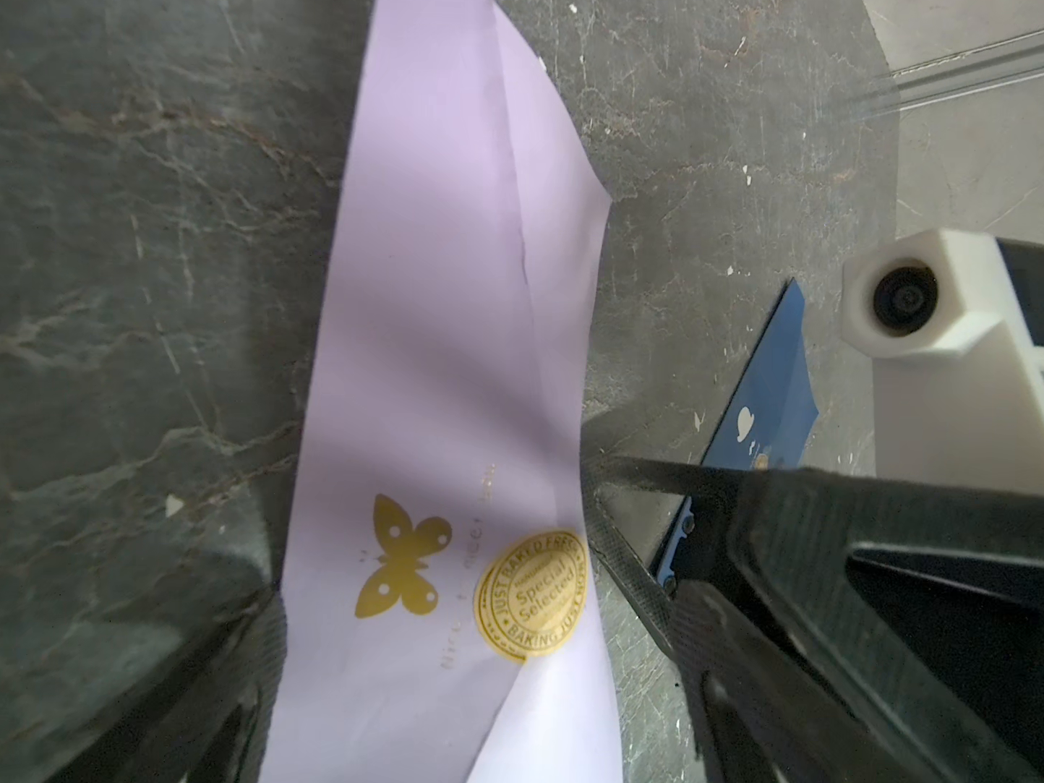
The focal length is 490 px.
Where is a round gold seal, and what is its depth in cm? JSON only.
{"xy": [528, 598], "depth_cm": 13.7}
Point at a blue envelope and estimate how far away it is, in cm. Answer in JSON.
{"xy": [769, 417], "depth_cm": 28.7}
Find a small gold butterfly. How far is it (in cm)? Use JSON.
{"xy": [408, 544], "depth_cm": 11.6}
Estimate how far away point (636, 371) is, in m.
0.187
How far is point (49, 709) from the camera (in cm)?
7.4
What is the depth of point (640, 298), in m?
0.187
